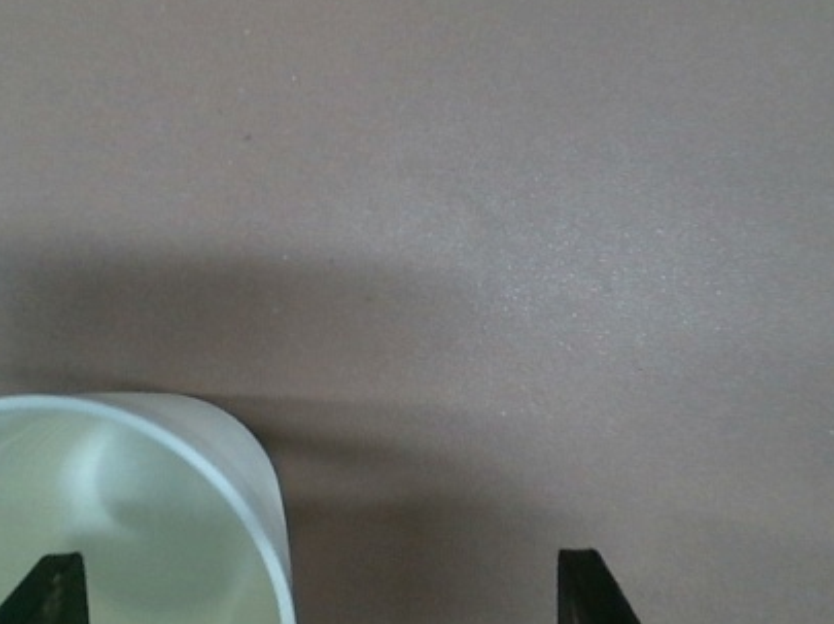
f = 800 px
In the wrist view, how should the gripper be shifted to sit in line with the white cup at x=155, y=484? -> 0.041 meters left and 0.006 meters up to line up with the white cup.
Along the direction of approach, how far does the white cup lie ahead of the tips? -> That'd be 0.026 meters.
